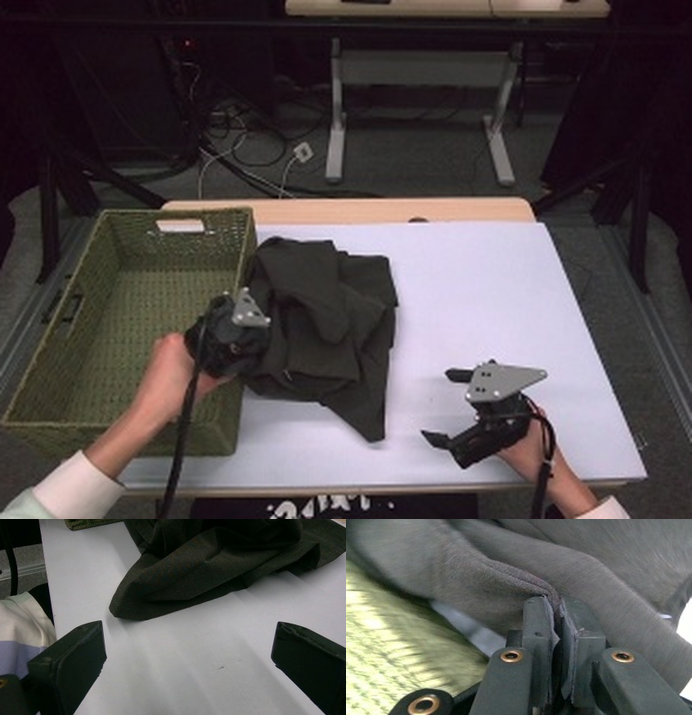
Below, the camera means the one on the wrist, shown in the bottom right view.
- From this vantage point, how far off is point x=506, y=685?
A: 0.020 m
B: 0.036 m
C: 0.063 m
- C
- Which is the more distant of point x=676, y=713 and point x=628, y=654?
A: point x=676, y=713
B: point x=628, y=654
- B
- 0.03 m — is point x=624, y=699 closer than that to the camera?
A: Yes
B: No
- B
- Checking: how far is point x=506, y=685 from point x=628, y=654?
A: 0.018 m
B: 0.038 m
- B
